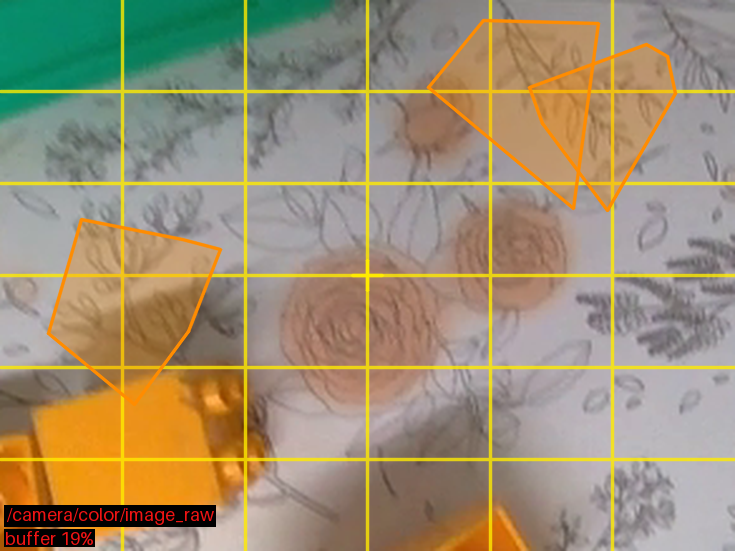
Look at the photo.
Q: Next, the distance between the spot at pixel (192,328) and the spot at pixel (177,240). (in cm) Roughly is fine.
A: I'd say 2 cm.
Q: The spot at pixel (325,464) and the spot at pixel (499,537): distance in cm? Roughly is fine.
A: It comes to 5 cm.
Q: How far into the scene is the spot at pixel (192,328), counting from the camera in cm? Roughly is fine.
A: Roughly 25 cm from the viewpoint.
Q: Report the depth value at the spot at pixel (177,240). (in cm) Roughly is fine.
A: The camera is 25 cm from the spot at pixel (177,240).
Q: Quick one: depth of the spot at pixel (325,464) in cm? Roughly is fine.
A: It's about 25 cm away.
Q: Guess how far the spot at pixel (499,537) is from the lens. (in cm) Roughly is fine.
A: The camera is 22 cm from the spot at pixel (499,537).
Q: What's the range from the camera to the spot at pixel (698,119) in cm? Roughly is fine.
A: 24 cm or so.
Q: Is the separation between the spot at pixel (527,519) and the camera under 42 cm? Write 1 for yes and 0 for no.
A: 1
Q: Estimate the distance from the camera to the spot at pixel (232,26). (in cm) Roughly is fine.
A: 22 cm.
